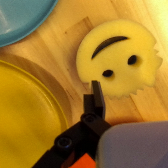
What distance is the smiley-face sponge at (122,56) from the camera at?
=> That's 203 millimeters.
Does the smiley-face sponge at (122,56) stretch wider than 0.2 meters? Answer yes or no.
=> No
